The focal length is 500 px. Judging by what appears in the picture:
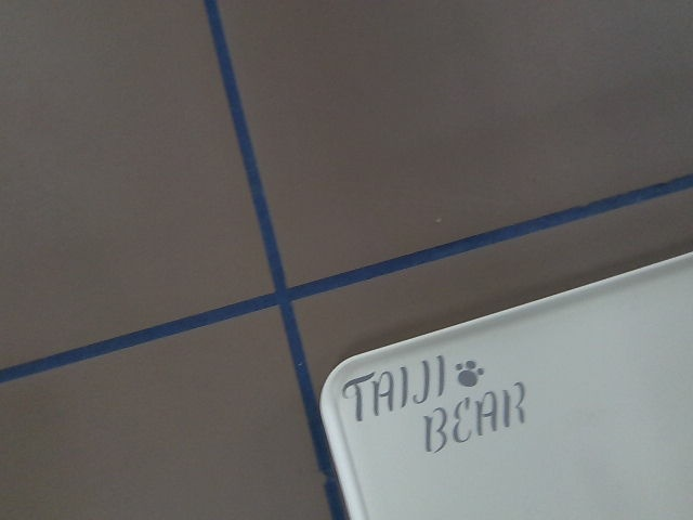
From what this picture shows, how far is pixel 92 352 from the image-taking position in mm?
383

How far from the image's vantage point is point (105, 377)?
38.1 centimetres

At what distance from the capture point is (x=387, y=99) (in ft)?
1.274

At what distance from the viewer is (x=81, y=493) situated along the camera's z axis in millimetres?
376

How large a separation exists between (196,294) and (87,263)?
88 mm

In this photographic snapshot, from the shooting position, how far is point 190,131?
39.0 centimetres

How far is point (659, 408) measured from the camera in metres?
0.370

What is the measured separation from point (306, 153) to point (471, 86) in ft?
0.449

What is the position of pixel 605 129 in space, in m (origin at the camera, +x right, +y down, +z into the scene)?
(0.197, -0.102, 0.384)

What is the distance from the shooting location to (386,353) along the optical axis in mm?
374

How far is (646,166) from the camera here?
0.382 m

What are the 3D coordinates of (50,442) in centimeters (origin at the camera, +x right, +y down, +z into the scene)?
(-22.4, 13.6, 37.9)

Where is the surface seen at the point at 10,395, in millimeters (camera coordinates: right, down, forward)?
(-256, 101, 382)

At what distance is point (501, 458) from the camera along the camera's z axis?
1.216 ft

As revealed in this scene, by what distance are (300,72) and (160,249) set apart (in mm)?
174

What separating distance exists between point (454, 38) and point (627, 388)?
294 mm

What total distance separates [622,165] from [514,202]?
0.283 ft

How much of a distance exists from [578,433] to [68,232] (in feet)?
1.356
